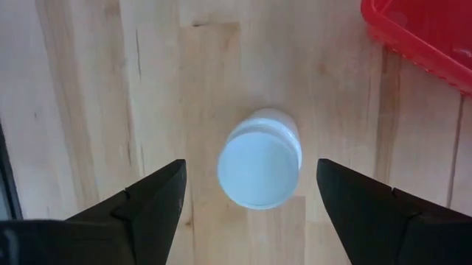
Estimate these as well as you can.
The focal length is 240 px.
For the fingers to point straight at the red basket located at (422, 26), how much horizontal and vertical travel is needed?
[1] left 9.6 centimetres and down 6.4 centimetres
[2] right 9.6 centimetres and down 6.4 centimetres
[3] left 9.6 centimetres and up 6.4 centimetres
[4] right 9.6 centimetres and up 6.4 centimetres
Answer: [4]
